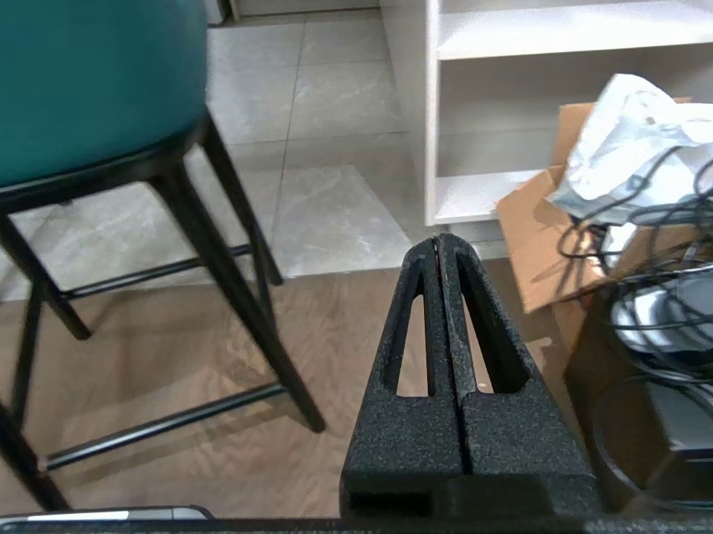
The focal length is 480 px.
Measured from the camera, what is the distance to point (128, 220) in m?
1.292

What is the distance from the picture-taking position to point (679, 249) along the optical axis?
611 millimetres

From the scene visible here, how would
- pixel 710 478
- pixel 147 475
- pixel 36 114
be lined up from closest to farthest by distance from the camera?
1. pixel 36 114
2. pixel 710 478
3. pixel 147 475

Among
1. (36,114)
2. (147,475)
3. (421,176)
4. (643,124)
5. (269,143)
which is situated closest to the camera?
(36,114)

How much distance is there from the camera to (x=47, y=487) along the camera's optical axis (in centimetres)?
71.2

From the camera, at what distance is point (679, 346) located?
53.3 centimetres

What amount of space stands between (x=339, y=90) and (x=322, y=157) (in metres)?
0.437

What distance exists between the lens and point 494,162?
1127 millimetres

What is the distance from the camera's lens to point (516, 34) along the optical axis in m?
0.787

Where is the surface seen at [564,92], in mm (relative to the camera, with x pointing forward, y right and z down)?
(1142, 515, -433)

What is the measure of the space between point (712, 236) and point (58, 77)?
2.337ft

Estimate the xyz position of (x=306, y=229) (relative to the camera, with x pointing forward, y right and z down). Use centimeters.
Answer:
(120.0, -12.1, -9.2)

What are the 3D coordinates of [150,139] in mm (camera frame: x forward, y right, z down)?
(429, -176, -109)

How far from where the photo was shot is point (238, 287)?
1.984ft

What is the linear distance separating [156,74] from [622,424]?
661mm

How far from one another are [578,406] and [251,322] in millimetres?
549

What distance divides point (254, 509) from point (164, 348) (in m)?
0.385

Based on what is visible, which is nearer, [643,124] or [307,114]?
[643,124]

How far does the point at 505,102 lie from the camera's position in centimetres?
116.7

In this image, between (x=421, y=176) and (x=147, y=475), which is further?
(x=421, y=176)

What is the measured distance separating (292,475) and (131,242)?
0.747 meters

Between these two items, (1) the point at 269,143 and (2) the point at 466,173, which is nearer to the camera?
(2) the point at 466,173

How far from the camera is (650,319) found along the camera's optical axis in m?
0.555
